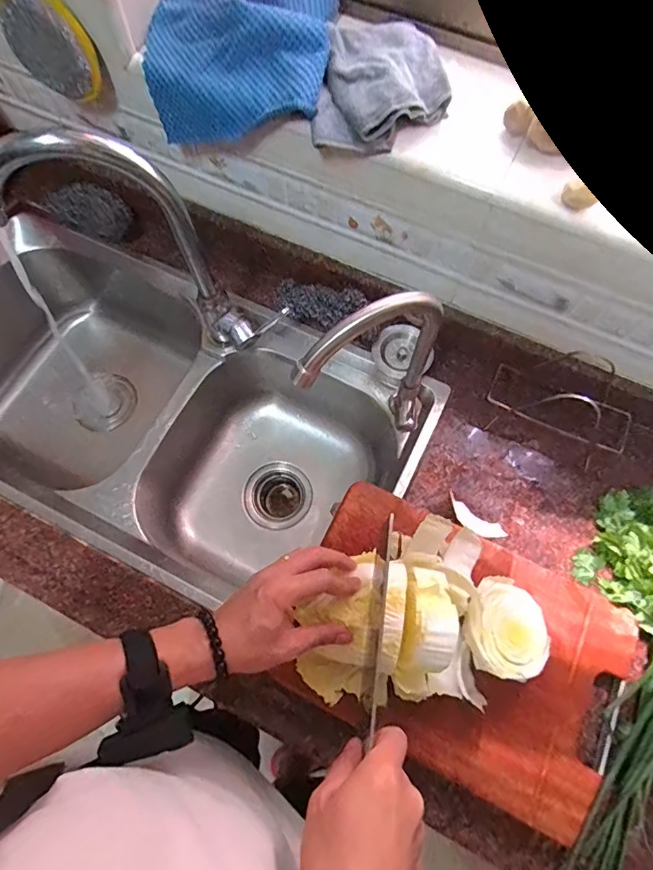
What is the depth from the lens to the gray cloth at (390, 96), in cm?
48.3
